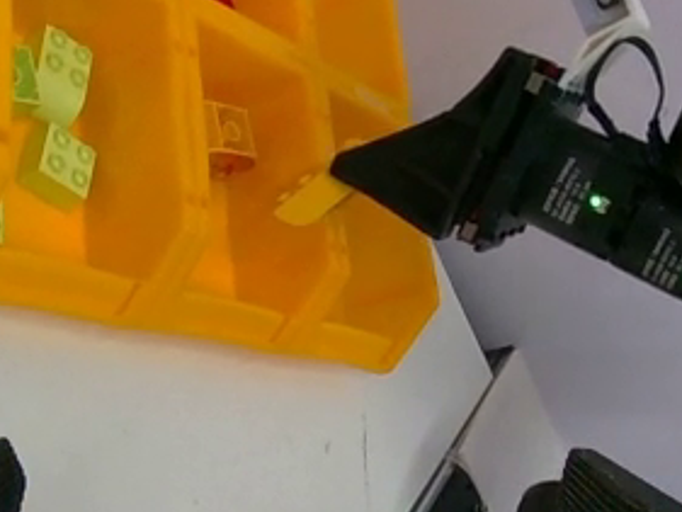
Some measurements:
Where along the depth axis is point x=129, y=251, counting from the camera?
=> 50.2 centimetres
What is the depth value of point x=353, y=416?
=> 68.8 centimetres
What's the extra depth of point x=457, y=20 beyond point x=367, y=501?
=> 14.7 centimetres
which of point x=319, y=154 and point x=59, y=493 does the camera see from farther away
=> point x=319, y=154
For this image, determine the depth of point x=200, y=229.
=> 48.9 centimetres
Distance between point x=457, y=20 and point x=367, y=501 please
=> 40.7 centimetres
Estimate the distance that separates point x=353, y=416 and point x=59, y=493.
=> 27.1 centimetres
